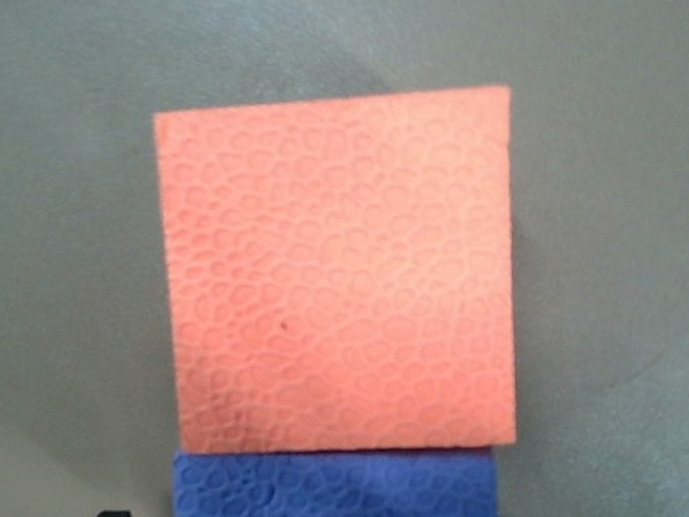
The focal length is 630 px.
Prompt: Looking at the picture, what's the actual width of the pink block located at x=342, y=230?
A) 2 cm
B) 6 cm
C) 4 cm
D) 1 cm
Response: B

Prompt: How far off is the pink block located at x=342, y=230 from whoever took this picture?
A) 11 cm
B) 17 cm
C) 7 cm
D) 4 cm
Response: A

